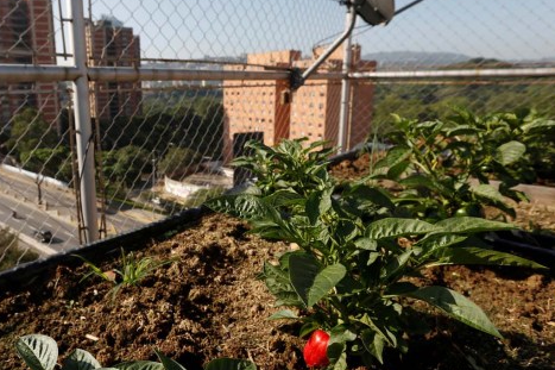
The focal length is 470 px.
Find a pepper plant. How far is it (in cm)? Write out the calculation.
Pixel: (354, 257)
Edges: (226, 195), (499, 336)
Size in the image = sqrt((499 - 226)^2 + (336 - 195)^2) = 307 px
Actual size ≈ 52.3 cm
Distance from the camera = focal length * actual size / size in the image = 470 * 52.3 / 307 = 80.1 cm
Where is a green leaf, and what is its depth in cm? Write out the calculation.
Pixel: (481, 257)
Edges: (435, 254), (546, 268)
Size in the image = sqrt((546 - 435)^2 + (268 - 254)^2) = 112 px
Actual size ≈ 17.6 cm
Distance from the camera = focal length * actual size / size in the image = 470 * 17.6 / 112 = 73.9 cm
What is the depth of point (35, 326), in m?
0.89
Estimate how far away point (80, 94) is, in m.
1.23
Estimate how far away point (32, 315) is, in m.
0.92
